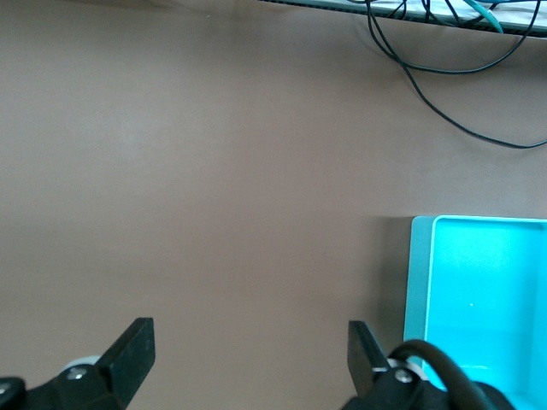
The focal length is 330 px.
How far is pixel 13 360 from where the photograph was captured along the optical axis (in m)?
0.59

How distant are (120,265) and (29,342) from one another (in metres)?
0.22

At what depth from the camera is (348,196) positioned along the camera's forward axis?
562 millimetres

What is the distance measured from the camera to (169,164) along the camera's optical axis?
0.57m

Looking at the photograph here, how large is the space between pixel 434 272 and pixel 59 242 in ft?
2.15

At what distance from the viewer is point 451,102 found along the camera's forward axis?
21.70 inches

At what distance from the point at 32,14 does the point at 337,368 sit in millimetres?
803

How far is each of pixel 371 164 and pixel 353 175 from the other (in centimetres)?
3.6

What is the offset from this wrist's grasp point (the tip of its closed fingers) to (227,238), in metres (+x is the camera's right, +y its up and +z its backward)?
(-0.071, 0.004, -0.406)

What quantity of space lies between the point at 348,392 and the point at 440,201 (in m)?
0.37

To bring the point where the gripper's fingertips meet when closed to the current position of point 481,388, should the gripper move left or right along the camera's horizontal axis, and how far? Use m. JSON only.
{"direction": "right", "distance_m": 0.073}

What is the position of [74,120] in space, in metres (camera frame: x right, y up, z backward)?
(-0.347, 0.148, -0.566)

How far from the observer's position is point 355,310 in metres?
0.57

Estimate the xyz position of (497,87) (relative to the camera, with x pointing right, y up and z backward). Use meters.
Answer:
(0.371, 0.199, -0.548)

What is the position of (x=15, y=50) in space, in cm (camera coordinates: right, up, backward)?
(-44.6, 26.7, -56.3)

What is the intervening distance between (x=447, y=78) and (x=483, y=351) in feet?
1.55

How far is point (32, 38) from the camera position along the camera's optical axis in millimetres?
562

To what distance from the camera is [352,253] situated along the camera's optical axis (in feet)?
1.86

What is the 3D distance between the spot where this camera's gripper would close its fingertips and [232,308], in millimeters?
433

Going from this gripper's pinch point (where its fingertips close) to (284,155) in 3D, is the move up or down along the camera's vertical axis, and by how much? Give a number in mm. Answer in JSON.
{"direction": "up", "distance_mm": 145}

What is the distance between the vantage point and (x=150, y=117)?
0.56m

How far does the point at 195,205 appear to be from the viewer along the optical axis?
568mm
